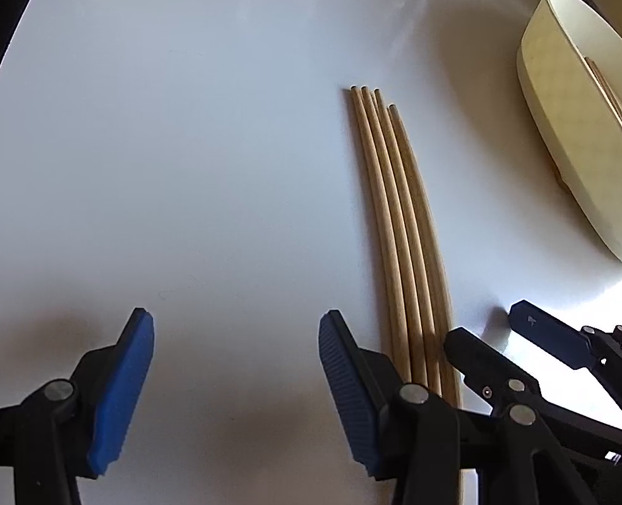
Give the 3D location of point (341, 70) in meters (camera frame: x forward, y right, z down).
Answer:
(0.222, 0.023, -0.112)

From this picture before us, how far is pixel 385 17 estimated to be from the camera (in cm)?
26.0

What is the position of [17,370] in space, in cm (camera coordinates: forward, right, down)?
(11.9, -11.6, 5.2)

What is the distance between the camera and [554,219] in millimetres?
245

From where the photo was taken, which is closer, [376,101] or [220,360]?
[220,360]

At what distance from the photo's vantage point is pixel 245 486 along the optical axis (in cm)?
13.6

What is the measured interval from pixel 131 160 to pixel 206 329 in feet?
0.282

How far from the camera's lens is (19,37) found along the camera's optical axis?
0.161 metres

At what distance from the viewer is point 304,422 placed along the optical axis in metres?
0.152

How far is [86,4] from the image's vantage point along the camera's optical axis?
0.601 ft

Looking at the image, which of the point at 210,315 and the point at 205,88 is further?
the point at 205,88

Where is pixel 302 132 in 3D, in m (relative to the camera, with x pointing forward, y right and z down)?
(0.196, -0.003, -0.063)

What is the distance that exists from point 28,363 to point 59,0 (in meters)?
0.234

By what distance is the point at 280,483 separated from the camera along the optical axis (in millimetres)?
140

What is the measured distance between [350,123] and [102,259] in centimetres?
14.8

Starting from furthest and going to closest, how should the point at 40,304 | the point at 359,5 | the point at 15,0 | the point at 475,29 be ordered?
the point at 475,29 > the point at 359,5 > the point at 15,0 > the point at 40,304

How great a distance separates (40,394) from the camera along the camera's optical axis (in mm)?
67

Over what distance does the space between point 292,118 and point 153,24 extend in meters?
0.108

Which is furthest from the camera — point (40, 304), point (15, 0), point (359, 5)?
point (359, 5)

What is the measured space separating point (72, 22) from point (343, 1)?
0.197 meters

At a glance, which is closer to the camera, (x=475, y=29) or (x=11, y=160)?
(x=11, y=160)

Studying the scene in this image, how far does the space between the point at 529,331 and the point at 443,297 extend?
63mm

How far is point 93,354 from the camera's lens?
0.288 ft
